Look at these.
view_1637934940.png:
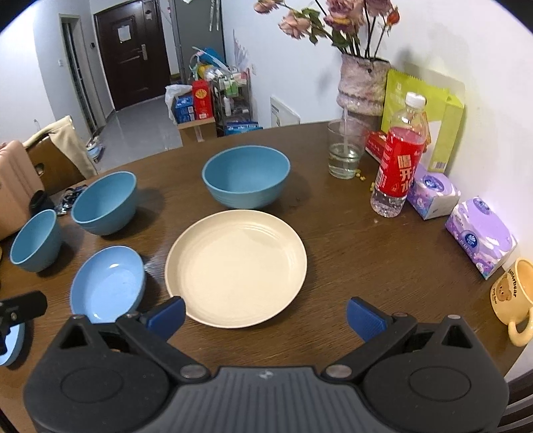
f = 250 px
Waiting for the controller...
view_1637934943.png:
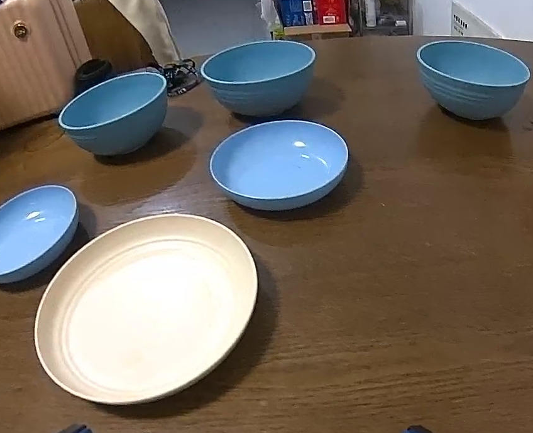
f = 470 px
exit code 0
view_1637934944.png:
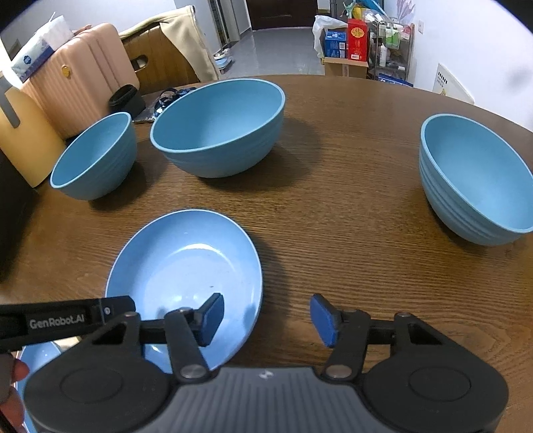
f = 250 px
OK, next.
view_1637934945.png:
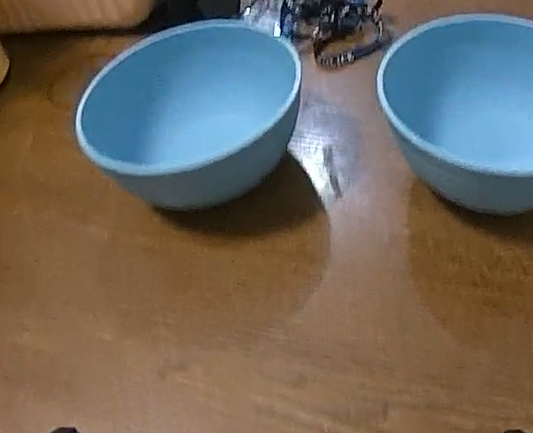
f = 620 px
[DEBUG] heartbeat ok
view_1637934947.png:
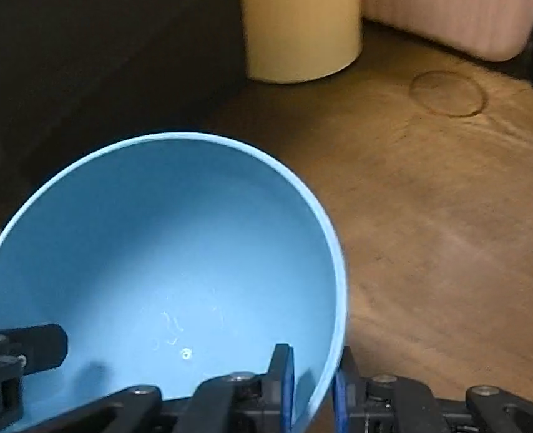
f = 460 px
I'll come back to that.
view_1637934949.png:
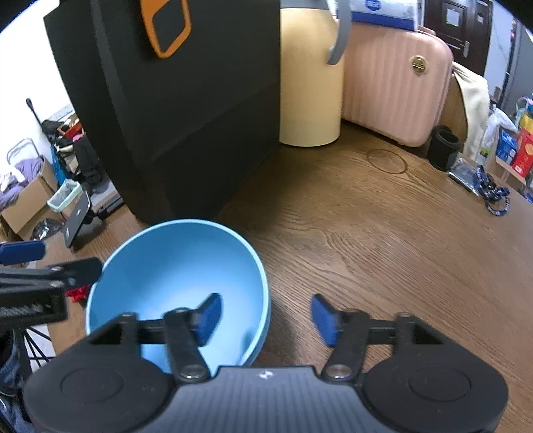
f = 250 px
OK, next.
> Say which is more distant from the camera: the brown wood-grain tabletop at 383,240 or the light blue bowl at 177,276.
Given the brown wood-grain tabletop at 383,240 and the light blue bowl at 177,276, the farther one from the lens is the brown wood-grain tabletop.
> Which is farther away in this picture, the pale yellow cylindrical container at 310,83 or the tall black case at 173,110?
Between the pale yellow cylindrical container at 310,83 and the tall black case at 173,110, the object deeper in the scene is the pale yellow cylindrical container.
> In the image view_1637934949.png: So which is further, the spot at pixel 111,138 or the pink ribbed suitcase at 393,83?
Given the spot at pixel 111,138 and the pink ribbed suitcase at 393,83, the farther one from the lens is the pink ribbed suitcase at 393,83.
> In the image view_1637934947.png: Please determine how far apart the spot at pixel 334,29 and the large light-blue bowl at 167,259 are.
The straight-line distance between the spot at pixel 334,29 and the large light-blue bowl at 167,259 is 12.5 in.
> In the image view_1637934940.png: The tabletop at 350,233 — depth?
The depth of the tabletop at 350,233 is 15.9 in.
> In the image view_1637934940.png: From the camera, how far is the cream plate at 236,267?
Looking through the camera, the cream plate at 236,267 is about 14.3 in away.
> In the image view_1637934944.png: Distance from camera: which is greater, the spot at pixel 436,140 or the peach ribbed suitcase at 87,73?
Of the spot at pixel 436,140 and the peach ribbed suitcase at 87,73, the more remote from the camera is the peach ribbed suitcase at 87,73.
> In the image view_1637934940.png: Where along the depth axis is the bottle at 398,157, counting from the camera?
The bottle at 398,157 lies at roughly 13.0 in from the camera.
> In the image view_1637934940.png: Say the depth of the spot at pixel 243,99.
Looking through the camera, the spot at pixel 243,99 is about 72.0 in away.
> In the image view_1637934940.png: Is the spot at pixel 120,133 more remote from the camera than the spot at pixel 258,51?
yes
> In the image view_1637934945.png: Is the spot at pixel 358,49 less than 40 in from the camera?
yes
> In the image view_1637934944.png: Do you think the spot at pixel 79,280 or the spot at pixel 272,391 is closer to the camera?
The nearer to the camera, of the spot at pixel 79,280 and the spot at pixel 272,391, is the spot at pixel 272,391.
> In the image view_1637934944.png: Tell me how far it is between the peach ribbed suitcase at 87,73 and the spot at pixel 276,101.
From the peach ribbed suitcase at 87,73 to the spot at pixel 276,101 it is 16.1 in.
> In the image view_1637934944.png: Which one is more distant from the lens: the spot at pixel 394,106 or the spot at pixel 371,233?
Seen from the camera, of the spot at pixel 394,106 and the spot at pixel 371,233 the further one is the spot at pixel 394,106.
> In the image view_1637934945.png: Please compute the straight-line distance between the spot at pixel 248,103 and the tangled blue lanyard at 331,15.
In the real scene, the spot at pixel 248,103 and the tangled blue lanyard at 331,15 are separated by 5.4 in, point to point.
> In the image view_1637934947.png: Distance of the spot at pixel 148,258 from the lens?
The spot at pixel 148,258 lies at roughly 8.1 in from the camera.
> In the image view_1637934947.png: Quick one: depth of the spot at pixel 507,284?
The spot at pixel 507,284 has a depth from the camera of 11.6 in.
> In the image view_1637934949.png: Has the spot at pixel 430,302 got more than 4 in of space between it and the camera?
yes
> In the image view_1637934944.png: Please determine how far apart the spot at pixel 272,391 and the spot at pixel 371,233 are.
The straight-line distance between the spot at pixel 272,391 and the spot at pixel 371,233 is 7.9 in.
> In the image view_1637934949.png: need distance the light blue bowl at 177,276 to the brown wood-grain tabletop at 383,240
Going straight from the light blue bowl at 177,276 to the brown wood-grain tabletop at 383,240 covers 9.8 in.
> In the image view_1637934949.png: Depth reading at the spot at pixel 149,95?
Seen from the camera, the spot at pixel 149,95 lies at a depth of 6.6 in.
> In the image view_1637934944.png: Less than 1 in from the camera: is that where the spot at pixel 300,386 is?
no
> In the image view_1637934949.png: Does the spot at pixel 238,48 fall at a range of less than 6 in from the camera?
no
